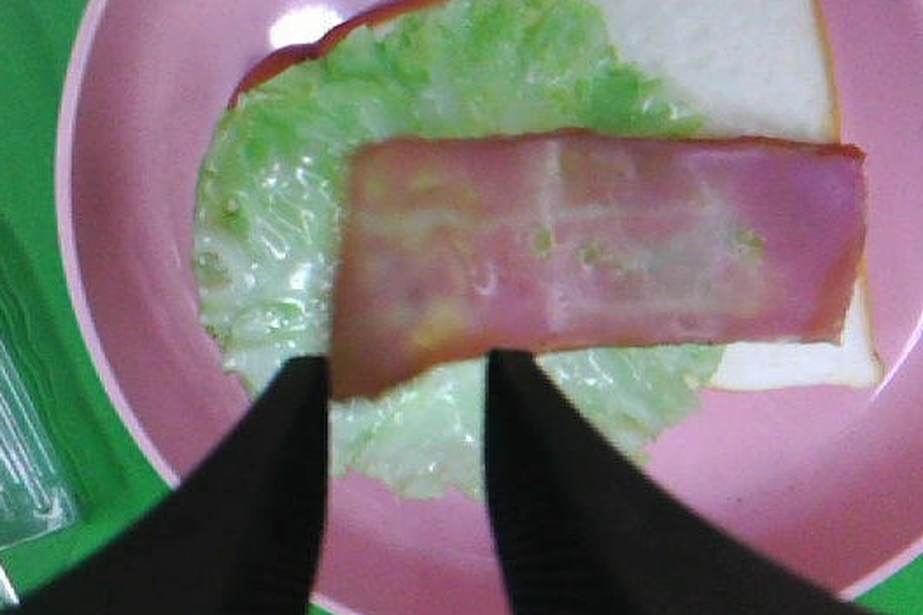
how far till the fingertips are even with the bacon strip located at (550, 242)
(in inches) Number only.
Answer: 2.0
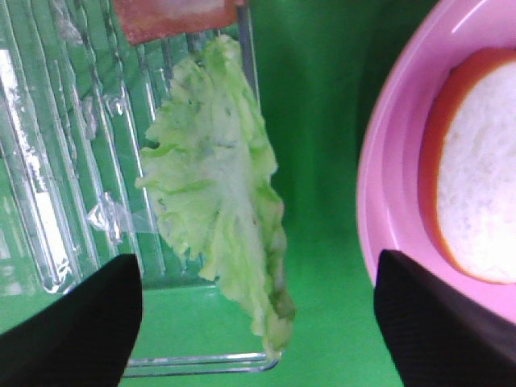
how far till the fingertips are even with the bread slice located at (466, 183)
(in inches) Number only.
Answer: 1.5
